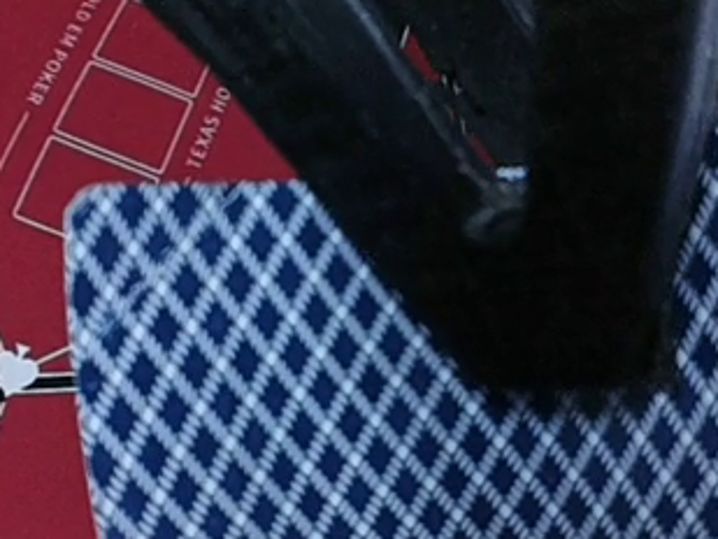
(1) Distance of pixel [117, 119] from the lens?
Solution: 0.291 meters
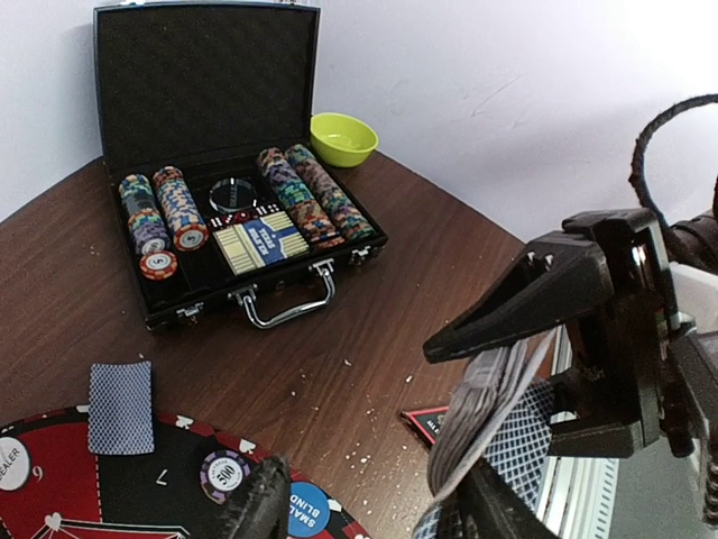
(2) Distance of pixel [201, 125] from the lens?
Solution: 0.425 meters
